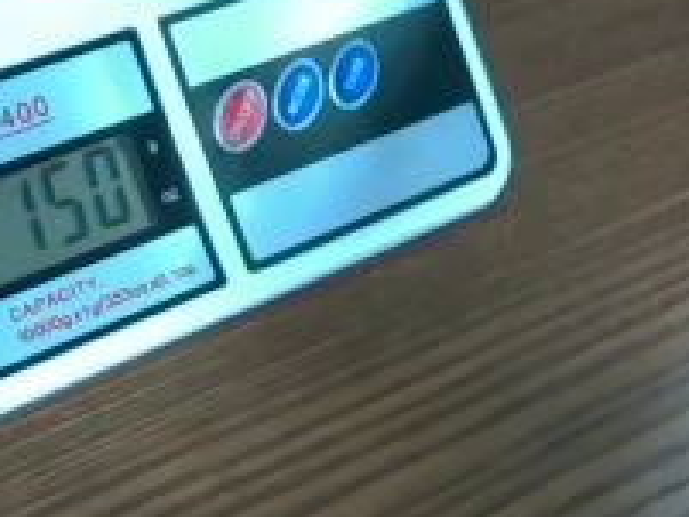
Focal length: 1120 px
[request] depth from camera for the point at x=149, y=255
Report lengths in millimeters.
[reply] 221 mm
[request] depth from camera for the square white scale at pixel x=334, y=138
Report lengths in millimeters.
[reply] 243 mm
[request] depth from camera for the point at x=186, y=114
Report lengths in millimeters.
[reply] 227 mm
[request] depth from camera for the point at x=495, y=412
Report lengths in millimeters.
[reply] 269 mm
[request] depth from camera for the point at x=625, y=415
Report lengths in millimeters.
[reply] 285 mm
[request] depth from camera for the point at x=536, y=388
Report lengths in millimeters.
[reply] 275 mm
